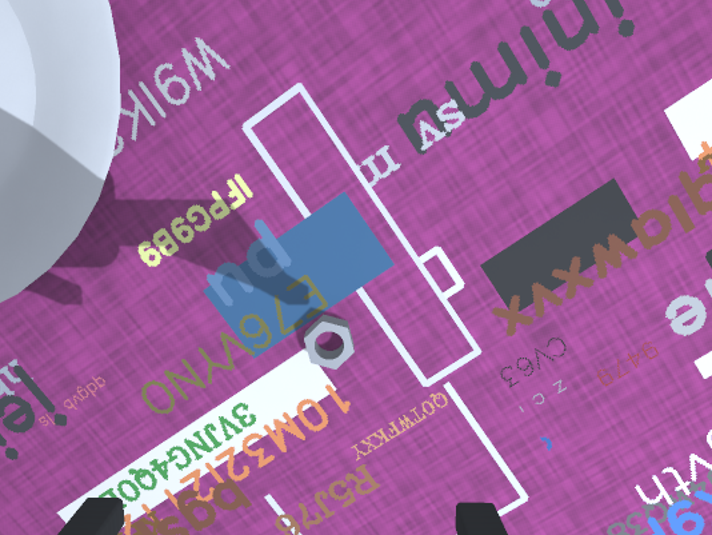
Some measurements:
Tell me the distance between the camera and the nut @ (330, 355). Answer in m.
0.194 meters

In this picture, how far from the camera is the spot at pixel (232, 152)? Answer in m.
0.182 meters

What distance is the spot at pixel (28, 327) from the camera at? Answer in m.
0.193 meters

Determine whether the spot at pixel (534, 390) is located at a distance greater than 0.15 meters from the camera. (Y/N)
Y

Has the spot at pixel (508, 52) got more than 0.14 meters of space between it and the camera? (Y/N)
Y

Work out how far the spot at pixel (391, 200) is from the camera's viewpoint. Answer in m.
0.188 meters

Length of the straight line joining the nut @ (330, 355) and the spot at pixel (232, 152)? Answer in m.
0.096 meters

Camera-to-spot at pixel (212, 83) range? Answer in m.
0.177 meters

